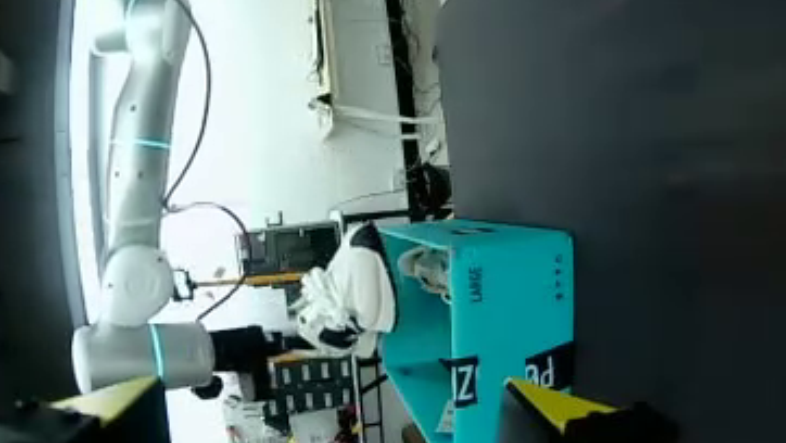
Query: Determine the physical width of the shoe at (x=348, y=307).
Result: 11.2 cm
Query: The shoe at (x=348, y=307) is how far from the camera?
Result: 55.0 cm
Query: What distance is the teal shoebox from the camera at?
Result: 46.0 cm
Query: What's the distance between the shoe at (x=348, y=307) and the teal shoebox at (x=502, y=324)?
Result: 18.6 cm
